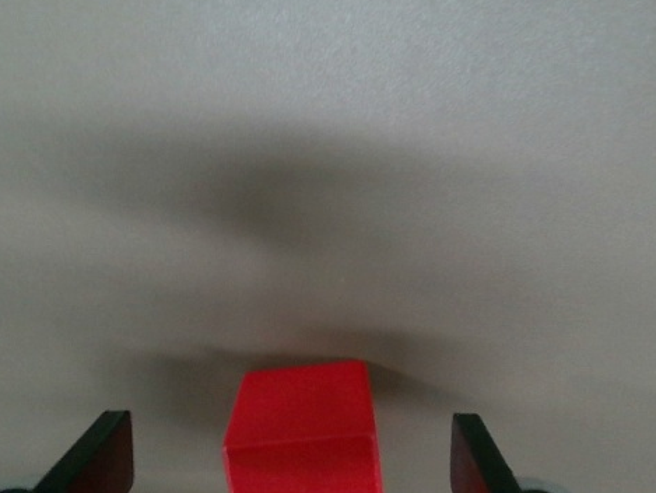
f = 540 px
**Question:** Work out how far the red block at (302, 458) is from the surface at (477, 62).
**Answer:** 14.4 cm

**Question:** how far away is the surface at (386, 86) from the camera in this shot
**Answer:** 18.8 cm

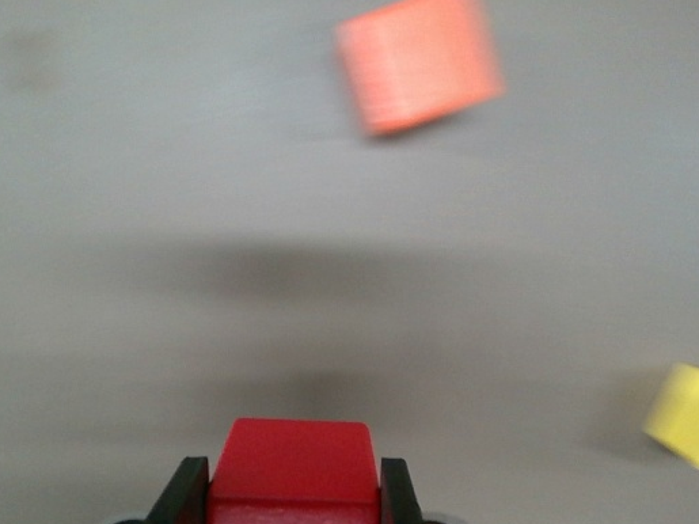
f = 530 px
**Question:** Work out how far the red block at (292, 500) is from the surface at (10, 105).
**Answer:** 24.7 cm

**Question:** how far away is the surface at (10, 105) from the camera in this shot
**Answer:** 26.3 cm

